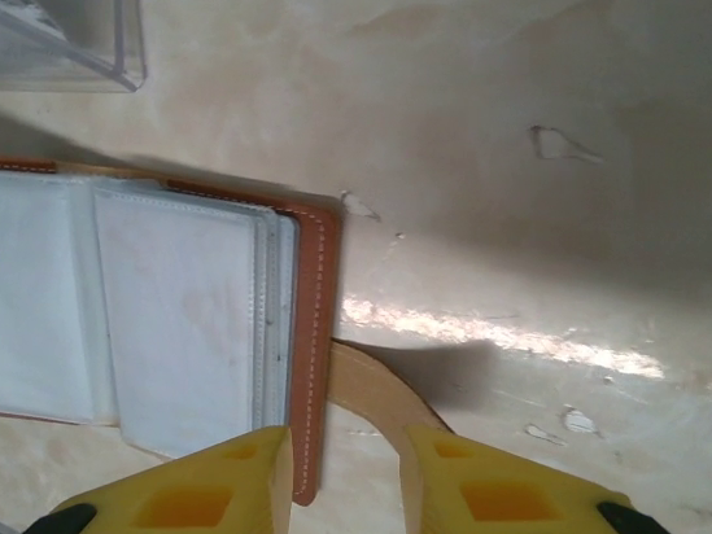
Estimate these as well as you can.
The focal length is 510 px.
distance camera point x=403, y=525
16.8 cm.
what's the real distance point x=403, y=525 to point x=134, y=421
10.1 cm.
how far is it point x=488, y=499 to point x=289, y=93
10.8 cm.
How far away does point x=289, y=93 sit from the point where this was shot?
13.6 cm.
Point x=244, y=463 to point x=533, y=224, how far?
8.7 cm.
